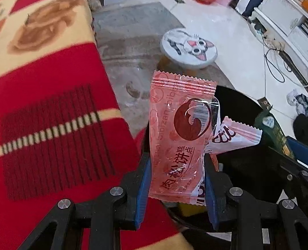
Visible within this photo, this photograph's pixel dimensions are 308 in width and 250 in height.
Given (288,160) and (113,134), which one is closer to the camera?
(288,160)

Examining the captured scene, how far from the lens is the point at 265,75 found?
956 mm

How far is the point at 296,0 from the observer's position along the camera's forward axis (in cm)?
74.7

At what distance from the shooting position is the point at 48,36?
0.794 ft

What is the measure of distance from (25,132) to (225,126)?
0.686 feet

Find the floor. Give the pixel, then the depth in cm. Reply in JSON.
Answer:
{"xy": [206, 12], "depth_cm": 122.5}

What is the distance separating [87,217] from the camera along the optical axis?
69mm

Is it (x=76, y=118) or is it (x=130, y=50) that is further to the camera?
(x=130, y=50)

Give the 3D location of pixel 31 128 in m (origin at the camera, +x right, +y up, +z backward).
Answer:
(-0.147, -0.005, -0.173)

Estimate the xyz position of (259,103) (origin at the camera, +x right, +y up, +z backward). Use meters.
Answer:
(0.580, 0.113, -0.846)

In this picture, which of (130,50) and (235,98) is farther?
(130,50)

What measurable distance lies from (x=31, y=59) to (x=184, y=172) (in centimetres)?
27.4

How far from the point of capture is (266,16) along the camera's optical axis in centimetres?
109.9

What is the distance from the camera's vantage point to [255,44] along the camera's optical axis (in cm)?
111.0

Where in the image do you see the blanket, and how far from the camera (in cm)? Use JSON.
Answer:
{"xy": [34, 89], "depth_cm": 19.5}

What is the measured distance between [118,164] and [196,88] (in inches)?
4.27

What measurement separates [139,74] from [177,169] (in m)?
0.78

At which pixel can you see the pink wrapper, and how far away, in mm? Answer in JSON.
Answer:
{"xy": [178, 141], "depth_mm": 106}

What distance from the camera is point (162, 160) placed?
113mm

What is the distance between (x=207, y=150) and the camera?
0.333ft
